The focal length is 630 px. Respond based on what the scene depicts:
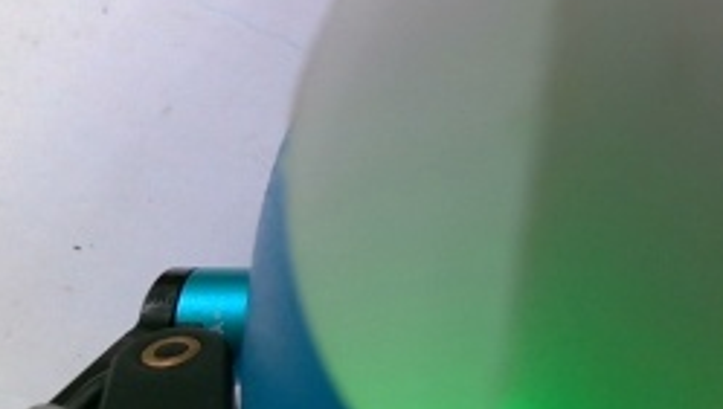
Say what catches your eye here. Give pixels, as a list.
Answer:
- white cap [709,169]

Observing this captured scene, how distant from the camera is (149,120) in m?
0.244

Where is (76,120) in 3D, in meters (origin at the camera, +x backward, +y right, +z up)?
(-0.247, -0.102, 0.030)

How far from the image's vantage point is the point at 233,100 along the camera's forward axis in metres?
0.243

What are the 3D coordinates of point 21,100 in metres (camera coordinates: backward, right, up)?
(-0.253, -0.123, 0.038)

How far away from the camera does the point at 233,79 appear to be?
24.6 centimetres

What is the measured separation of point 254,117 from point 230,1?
51 millimetres

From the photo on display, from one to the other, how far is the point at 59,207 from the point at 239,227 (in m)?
0.064

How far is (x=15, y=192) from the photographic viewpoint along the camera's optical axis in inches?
9.48

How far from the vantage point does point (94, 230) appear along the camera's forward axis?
0.764 ft

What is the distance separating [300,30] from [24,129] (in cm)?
10.6

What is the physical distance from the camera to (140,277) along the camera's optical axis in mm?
225

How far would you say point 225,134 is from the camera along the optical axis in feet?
0.783

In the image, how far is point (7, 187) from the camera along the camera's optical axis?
9.52 inches

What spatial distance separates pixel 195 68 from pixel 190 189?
4.9 cm
